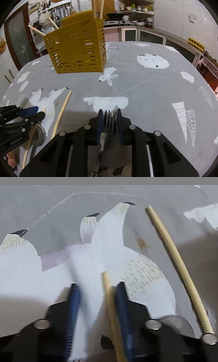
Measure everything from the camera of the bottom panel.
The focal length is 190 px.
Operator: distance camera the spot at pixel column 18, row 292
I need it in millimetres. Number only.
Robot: 123
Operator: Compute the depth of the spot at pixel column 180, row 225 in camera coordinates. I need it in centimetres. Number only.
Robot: 16
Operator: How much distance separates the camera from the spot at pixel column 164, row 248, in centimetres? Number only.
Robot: 15
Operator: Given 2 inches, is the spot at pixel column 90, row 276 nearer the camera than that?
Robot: No
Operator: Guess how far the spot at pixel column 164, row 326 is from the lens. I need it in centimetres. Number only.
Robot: 8
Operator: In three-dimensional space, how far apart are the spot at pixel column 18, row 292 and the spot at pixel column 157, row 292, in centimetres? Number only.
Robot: 10
